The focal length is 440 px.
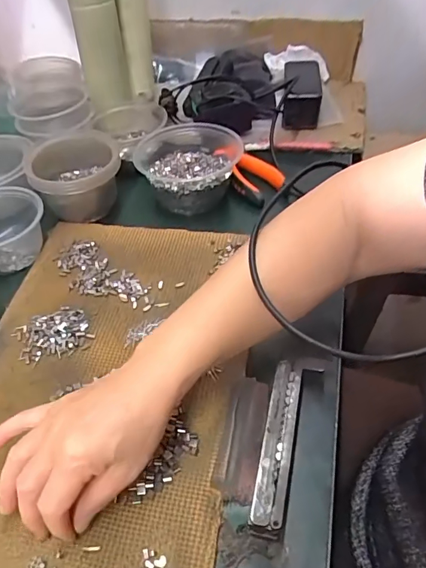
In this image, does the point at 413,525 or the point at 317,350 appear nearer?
the point at 413,525

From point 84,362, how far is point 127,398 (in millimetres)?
143

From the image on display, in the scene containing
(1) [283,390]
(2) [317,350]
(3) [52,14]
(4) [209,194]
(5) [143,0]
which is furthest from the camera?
(3) [52,14]

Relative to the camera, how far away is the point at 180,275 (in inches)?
19.14

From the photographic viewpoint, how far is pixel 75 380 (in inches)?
15.47

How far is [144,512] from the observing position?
0.300 meters

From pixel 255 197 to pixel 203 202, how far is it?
0.068 m

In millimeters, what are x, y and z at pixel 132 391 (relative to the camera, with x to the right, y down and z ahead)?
(-56, 75, 285)

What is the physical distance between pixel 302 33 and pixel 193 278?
51.0 cm

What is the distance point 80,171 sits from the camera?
58.5cm

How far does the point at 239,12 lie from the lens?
0.779 m

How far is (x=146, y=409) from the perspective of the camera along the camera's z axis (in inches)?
11.14

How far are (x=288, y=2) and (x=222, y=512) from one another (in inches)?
31.36

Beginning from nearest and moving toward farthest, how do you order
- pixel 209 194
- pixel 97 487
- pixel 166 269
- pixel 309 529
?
pixel 97 487 < pixel 309 529 < pixel 166 269 < pixel 209 194

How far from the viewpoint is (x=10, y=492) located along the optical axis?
28.5 cm

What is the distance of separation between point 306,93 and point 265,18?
0.198 m

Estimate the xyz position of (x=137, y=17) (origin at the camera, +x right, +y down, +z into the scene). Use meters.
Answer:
(-0.117, -0.383, 0.711)

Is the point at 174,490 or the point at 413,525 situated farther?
the point at 174,490

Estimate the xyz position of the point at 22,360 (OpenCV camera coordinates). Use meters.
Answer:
(-0.190, 0.078, 0.411)

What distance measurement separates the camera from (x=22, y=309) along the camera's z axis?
45.4 cm

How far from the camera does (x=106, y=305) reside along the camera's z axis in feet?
1.510

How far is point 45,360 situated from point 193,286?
17.2cm
